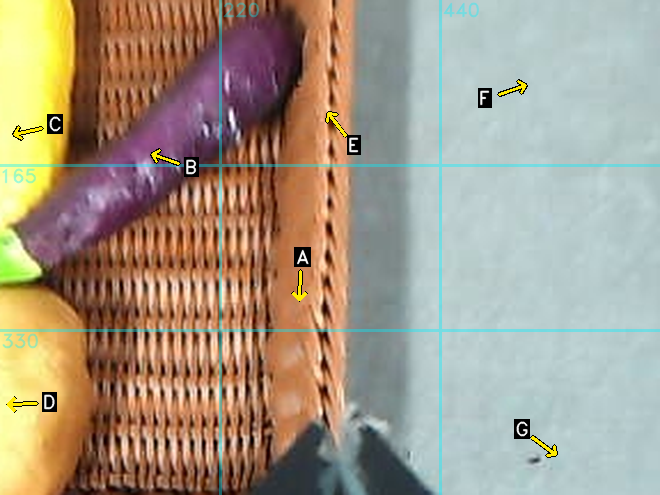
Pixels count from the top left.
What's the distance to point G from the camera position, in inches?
Approximately 16.7 inches

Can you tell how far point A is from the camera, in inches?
Approximately 15.8 inches

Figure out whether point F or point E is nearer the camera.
Point E

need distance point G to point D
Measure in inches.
Approximately 8.5 inches

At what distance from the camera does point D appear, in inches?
Approximately 14.9 inches

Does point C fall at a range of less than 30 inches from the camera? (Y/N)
Y

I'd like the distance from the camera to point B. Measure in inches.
Approximately 16.0 inches

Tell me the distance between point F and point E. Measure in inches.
Approximately 4.3 inches

